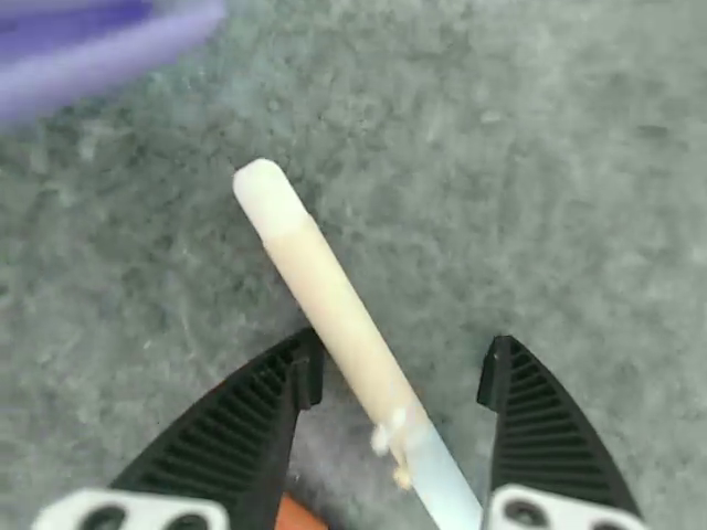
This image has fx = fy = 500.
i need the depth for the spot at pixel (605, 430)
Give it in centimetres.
About 13.1 cm

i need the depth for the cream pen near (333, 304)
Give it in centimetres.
About 11.1 cm

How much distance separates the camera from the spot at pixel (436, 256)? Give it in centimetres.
About 11.8 cm

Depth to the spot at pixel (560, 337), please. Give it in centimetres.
About 12.5 cm

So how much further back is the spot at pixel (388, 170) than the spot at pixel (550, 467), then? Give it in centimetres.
About 3.0 cm

